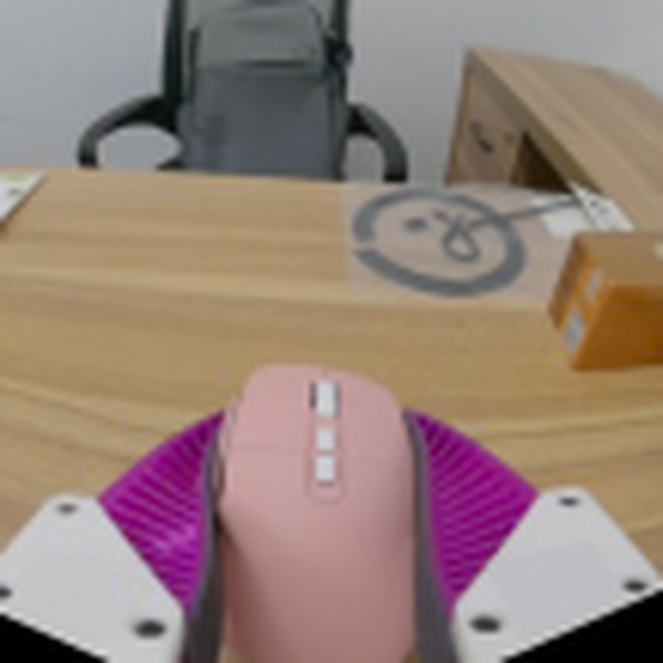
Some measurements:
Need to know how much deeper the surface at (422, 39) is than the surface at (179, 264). 99.2 cm
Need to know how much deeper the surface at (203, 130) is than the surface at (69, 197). 50.0 cm
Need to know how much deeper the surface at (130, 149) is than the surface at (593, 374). 129.9 cm
